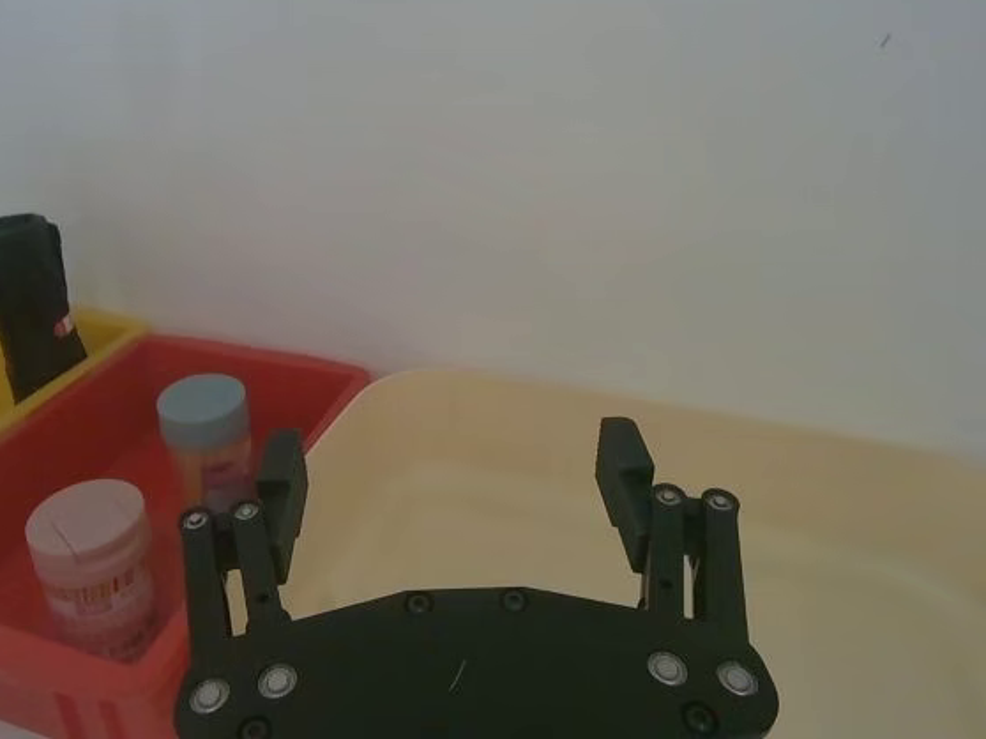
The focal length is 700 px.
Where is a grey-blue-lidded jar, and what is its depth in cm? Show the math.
Pixel: (202, 411)
Endpoints: (168, 446), (249, 438)
Span in the image = √((249 - 168)² + (446 - 438)²) = 81 px
Actual span ≈ 4.4 cm
Distance from the camera = focal length · actual span / span in the image = 700 · 4.4 / 81 = 38.0 cm
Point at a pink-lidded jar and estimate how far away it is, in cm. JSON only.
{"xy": [89, 534], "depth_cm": 29.6}
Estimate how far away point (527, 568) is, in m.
0.387
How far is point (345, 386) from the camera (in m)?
0.446
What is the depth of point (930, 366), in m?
0.350
